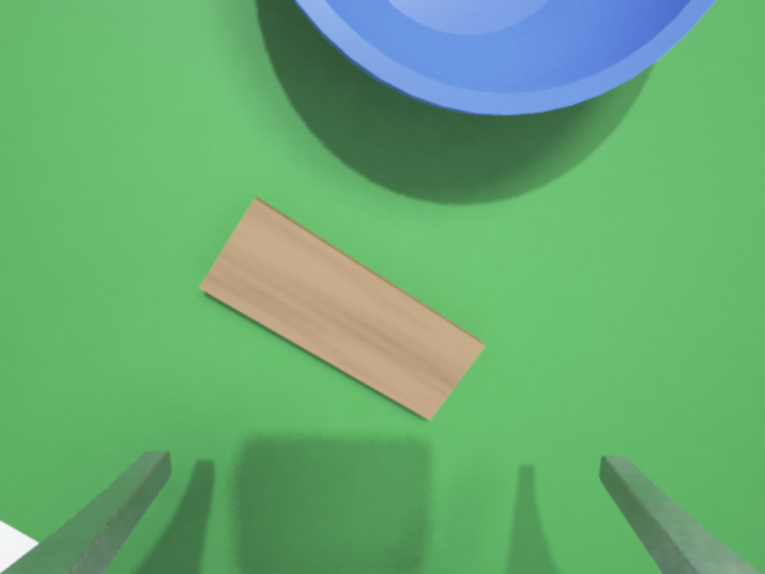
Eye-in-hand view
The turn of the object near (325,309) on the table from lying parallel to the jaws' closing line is 34 degrees.
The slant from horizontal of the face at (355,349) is 0 degrees.
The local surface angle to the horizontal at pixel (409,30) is 40 degrees.
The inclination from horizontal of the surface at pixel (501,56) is 46 degrees.
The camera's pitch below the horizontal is 74 degrees.
